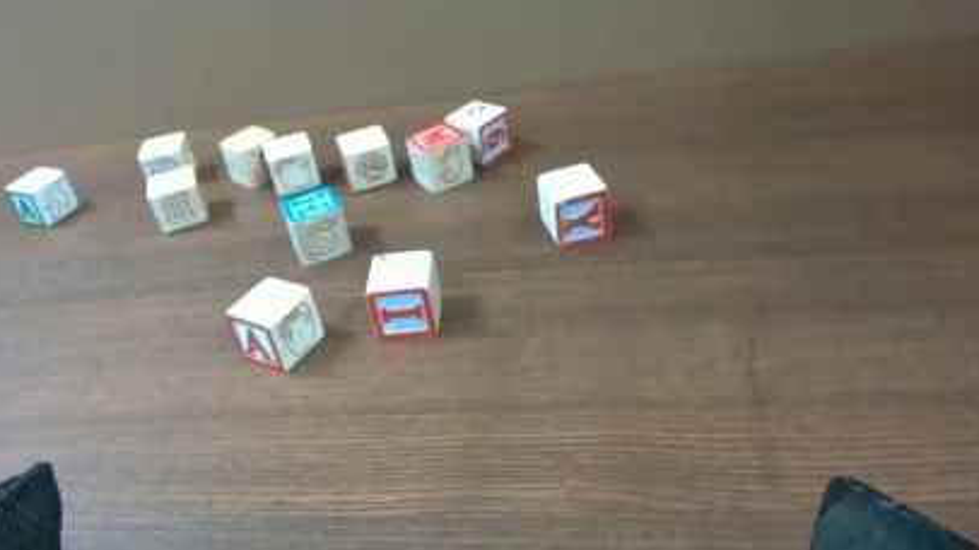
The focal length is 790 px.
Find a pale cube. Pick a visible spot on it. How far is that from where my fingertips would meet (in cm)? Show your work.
Where the fingertips would meet: at (434, 516), depth ≈ 9.5 cm
Pale cube: at (575, 194), depth ≈ 40.0 cm
Forward = object depth − fingertip depth = 40.0 − 9.5 = 30.5 cm
Right of the fingertips ≈ 7.1 cm
Down from the fingertips ≈ -5.3 cm
Straight-line distance = √(forward² + right² + down²) = √(30.5² + 7.1² + (-5.3)²) = 31.8 cm
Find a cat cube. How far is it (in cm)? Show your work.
Position in the image: (44, 199)
Edge pixels: (15, 211), (69, 184)
Size in pixels = √((69 − 15)² + (211 − 184)²) = 60 px
Physical size ≈ 4.1 cm
Depth = focal length × physical size / size in pixels = 790 × 4.1 / 60 = 54.0 cm
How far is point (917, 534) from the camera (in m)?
0.076
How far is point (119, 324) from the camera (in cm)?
42.5
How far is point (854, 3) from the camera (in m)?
0.536
